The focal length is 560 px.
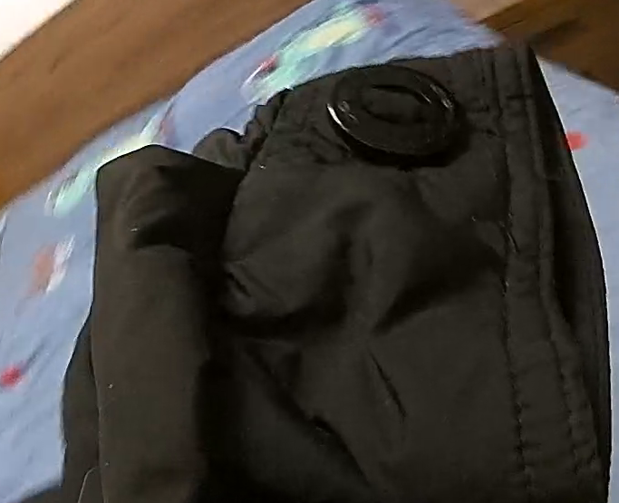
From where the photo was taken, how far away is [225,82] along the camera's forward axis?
126.0 centimetres

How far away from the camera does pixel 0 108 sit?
5.029 feet

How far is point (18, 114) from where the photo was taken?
61.13 inches

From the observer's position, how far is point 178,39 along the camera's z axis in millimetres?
1528

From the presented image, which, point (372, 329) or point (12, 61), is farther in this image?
point (12, 61)

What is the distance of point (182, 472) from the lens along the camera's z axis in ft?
0.232

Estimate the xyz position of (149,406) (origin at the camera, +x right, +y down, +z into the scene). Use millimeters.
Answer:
(-23, 22, 76)

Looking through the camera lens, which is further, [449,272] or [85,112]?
[85,112]

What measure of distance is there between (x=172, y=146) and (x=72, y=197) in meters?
0.265

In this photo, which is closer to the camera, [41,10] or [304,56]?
[304,56]

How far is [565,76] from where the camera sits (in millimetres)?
735

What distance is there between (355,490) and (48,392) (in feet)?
2.394

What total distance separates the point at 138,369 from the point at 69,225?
117.7 cm

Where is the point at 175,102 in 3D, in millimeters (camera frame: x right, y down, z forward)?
(-312, -359, 1276)

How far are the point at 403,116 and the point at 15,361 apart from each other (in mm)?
908

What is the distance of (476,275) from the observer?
0.092 m

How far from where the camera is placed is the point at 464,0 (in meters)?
1.489

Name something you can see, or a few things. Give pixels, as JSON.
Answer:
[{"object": "round black snap button", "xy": [393, 114]}]
